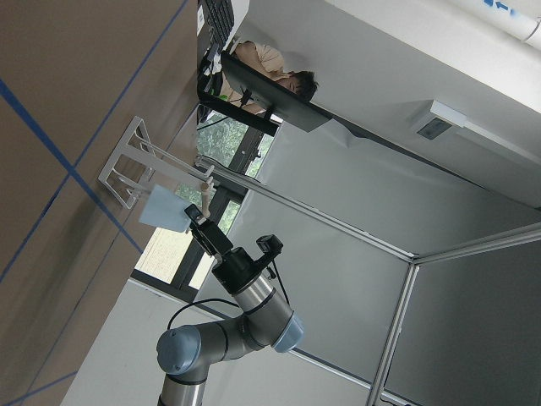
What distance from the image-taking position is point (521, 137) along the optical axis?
2470 millimetres

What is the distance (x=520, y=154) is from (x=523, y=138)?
137 millimetres

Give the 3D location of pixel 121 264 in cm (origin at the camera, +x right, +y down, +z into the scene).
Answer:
(-41.7, 16.5, 109.7)

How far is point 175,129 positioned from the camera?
3.290ft

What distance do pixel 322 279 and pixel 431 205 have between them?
3.546 feet

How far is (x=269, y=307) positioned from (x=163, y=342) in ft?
0.63

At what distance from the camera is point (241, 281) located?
0.70 meters

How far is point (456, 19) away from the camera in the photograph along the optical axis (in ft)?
7.33

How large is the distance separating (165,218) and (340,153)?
2.51m

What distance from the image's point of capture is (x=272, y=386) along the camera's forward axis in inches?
91.74

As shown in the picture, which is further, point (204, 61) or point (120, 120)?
point (204, 61)

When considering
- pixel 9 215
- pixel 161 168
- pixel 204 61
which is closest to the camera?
pixel 9 215

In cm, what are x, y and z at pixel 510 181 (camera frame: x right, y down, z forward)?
(179.0, -17.9, 293.7)

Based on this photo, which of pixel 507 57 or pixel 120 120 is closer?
pixel 120 120

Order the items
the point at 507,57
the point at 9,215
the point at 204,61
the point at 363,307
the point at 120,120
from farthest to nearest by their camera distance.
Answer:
the point at 363,307
the point at 507,57
the point at 204,61
the point at 120,120
the point at 9,215

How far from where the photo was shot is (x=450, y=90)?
2.36m

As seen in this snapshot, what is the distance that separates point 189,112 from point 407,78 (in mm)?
1790

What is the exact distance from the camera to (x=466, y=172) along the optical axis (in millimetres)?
3056

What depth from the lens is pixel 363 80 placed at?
2.59 m

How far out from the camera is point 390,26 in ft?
7.13

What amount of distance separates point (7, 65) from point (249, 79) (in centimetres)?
71.5

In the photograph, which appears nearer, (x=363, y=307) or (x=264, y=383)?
(x=264, y=383)

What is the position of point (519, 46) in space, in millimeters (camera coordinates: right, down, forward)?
(1441, -923, 2266)
